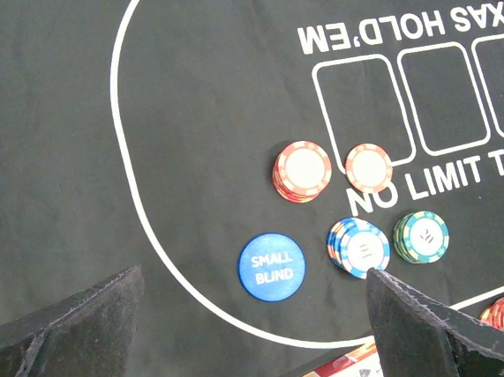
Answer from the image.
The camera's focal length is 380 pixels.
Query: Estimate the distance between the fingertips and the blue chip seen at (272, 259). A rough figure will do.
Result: Looks like 5 in.
